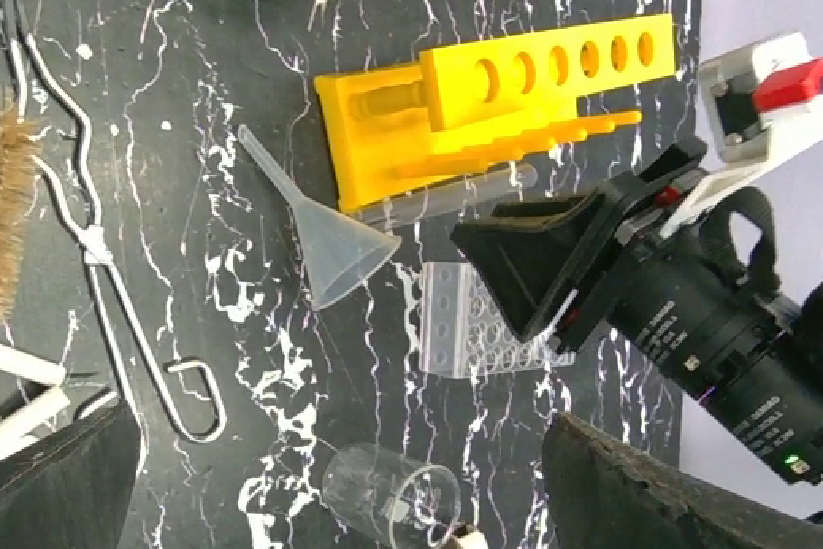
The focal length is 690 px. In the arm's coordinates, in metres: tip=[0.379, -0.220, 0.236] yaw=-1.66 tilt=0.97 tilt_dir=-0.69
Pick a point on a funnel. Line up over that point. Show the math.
Funnel: pixel (346, 248)
Going straight down, the gripper lands at: (38, 331)
Error right in the image ≈ 0.166 m
Error up in the image ≈ 0.039 m
Image right, in the arm's axes = (cos(yaw), sin(yaw)) = (cos(-1.66), sin(-1.66)) = (-0.089, -0.996)
Image up, in the arm's axes = (-sin(yaw), cos(yaw)) = (0.996, -0.089)
Move = error right * image right + error up * image up = 0.166 * (-0.089, -0.996) + 0.039 * (0.996, -0.089) = (0.024, -0.169) m
Target = tip + move = (0.379, -0.220) + (0.024, -0.169) = (0.403, -0.389) m
Length of the move = sqrt(0.024^2 + (-0.169)^2) = 0.171 m
Lined up before moving (within 0.02 m)? 0.171 >= 0.02, so no
